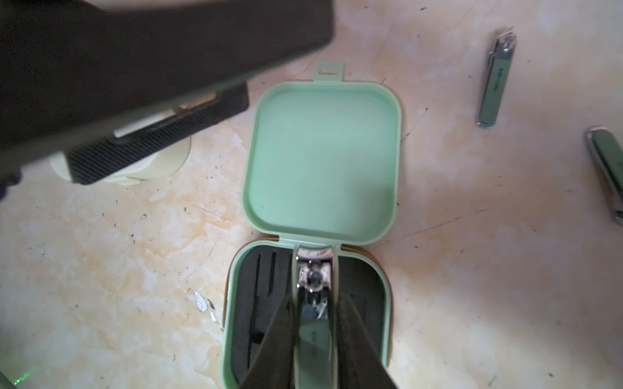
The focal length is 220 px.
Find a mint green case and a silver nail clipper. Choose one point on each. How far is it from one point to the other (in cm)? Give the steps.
Mint green case: pixel (321, 181), depth: about 16.4 cm
Silver nail clipper: pixel (505, 43), depth: about 15.2 cm
Offset in the image plane: about 15.6 cm
Depth offset = 16.4 - 15.2 = 1.2 cm
Straight-line distance = sqrt(offset in the image plane^2 + depth offset^2) = sqrt(15.6^2 + 1.2^2) = 15.6 cm
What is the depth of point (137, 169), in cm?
16.1
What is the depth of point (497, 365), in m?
0.139
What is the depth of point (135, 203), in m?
0.191
